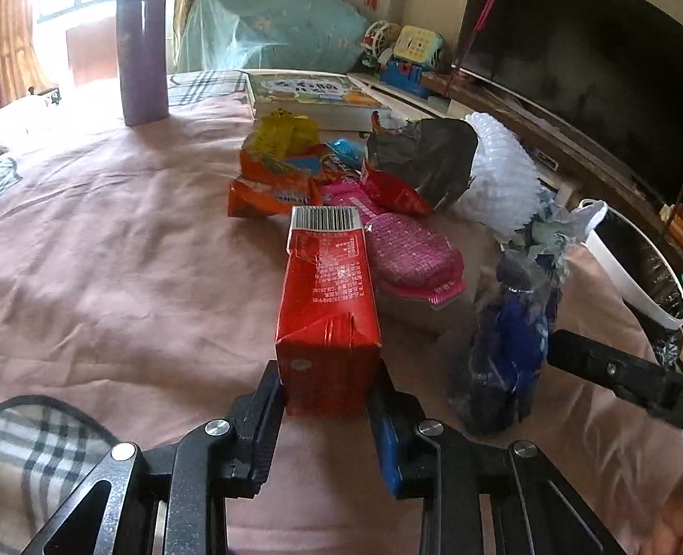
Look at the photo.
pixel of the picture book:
column 311, row 94
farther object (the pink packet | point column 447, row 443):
pink packet
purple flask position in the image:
column 142, row 50
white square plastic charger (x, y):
No white square plastic charger in this image.
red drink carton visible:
Yes.
